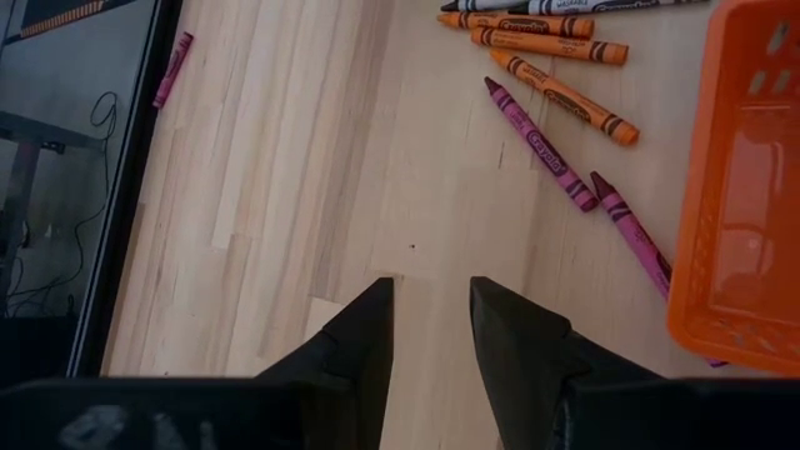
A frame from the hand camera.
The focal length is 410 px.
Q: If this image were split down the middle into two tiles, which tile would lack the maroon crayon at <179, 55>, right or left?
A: right
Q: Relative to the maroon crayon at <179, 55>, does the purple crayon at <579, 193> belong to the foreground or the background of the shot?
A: the foreground
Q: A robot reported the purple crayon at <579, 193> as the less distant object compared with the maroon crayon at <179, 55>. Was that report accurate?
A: yes
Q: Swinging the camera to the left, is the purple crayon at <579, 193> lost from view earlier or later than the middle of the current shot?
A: earlier
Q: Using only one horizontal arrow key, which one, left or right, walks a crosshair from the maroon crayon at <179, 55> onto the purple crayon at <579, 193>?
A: right
